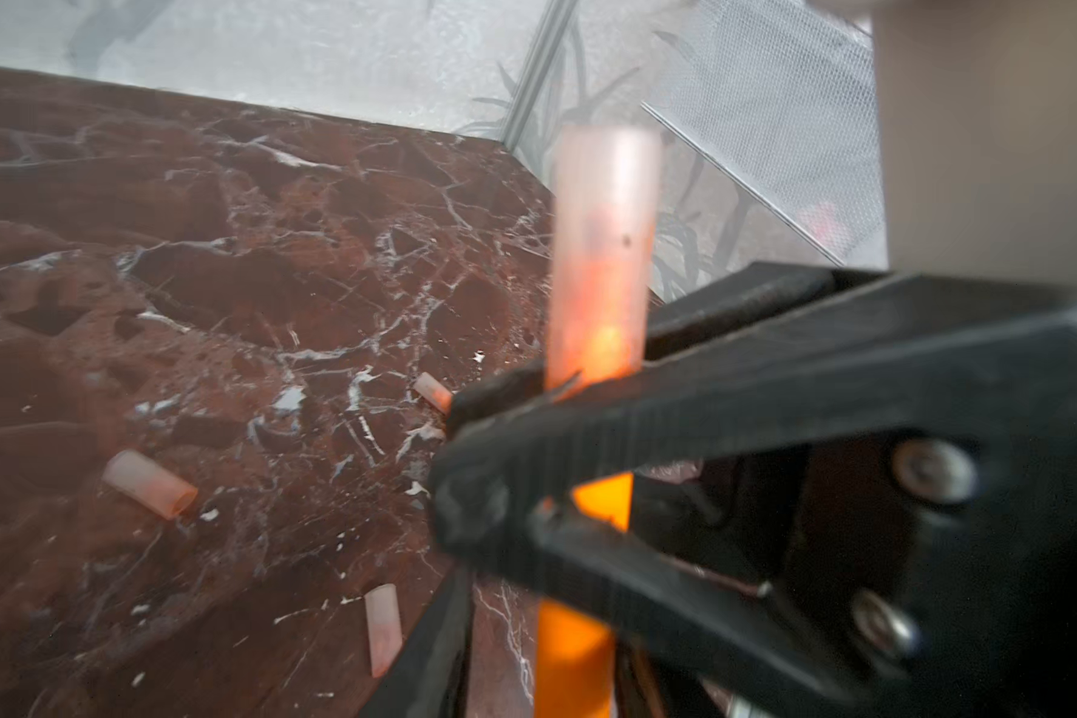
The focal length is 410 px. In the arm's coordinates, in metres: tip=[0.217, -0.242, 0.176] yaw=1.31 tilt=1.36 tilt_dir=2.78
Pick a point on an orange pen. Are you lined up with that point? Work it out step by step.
Orange pen: pixel (575, 658)
Where the gripper would land if lowered vertically: (538, 588)
Error right in the image ≈ 0.000 m
Error up in the image ≈ -0.016 m
Image right, in the arm's axes = (cos(yaw), sin(yaw)) = (cos(1.31), sin(1.31)) = (0.258, 0.966)
Image up, in the arm's axes = (-sin(yaw), cos(yaw)) = (-0.966, 0.258)
Move = error right · image right + error up · image up = 0.000 · (0.258, 0.966) + (-0.016) · (-0.966, 0.258) = (0.015, -0.004) m
New position = tip + move = (0.217, -0.242) + (0.015, -0.004) = (0.232, -0.246) m
Distance to move = √(0.015² + (-0.004)²) = 0.016 m
Lined up (within 0.02 m)? 0.016 < 0.02, so yes
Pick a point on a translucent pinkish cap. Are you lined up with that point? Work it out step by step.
Translucent pinkish cap: pixel (604, 242)
Where the gripper would land if lowered vertically: (538, 588)
Error right in the image ≈ -0.024 m (measured parallel to the ground, though from here the point appears right of the landing spot)
Error up in the image ≈ 0.014 m
Image right, in the arm's axes = (cos(yaw), sin(yaw)) = (cos(1.31), sin(1.31)) = (0.258, 0.966)
Image up, in the arm's axes = (-sin(yaw), cos(yaw)) = (-0.966, 0.258)
Move = error right · image right + error up · image up = -0.024 · (0.258, 0.966) + 0.014 · (-0.966, 0.258) = (-0.020, -0.020) m
New position = tip + move = (0.217, -0.242) + (-0.020, -0.020) = (0.197, -0.262) m
Distance to move = √((-0.020)² + (-0.020)²) = 0.028 m
Lined up (within 0.02 m)? 0.028 ≥ 0.02, so no
